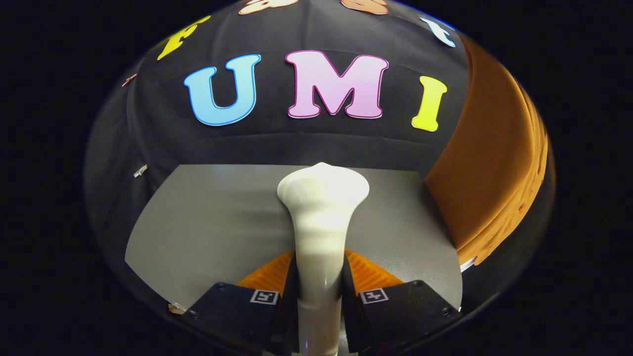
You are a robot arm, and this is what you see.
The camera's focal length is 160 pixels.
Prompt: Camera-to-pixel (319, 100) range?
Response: Roughly 0.506 m.

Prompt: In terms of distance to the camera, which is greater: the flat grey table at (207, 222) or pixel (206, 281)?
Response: The flat grey table at (207, 222), by depth.

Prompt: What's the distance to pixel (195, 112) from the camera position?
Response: That's 0.446 m.

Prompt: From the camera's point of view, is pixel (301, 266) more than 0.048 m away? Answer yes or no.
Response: yes

